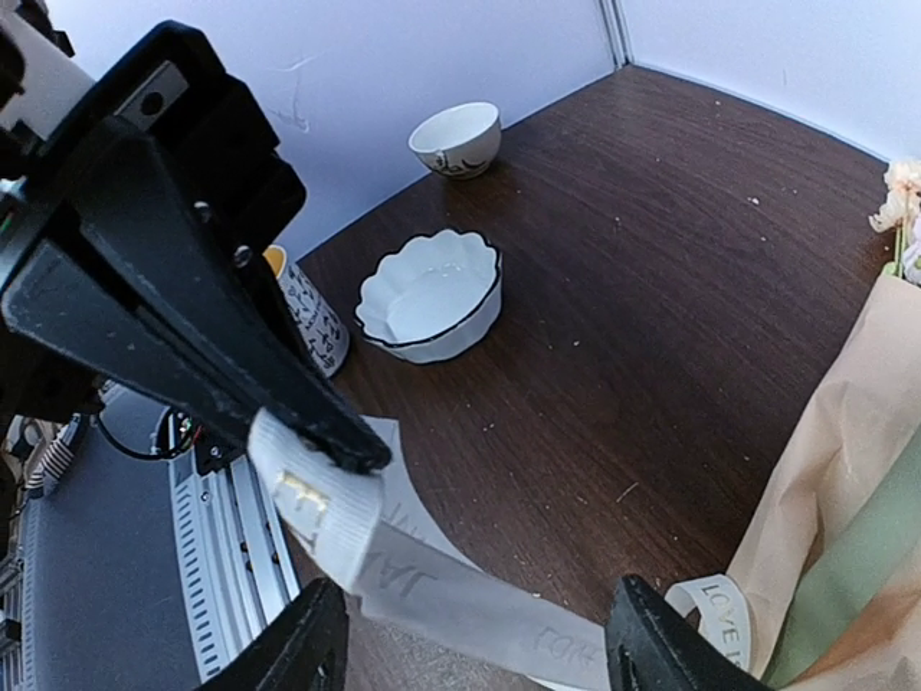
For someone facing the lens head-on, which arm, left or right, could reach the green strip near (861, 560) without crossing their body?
Left
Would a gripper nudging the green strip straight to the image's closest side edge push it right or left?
Right
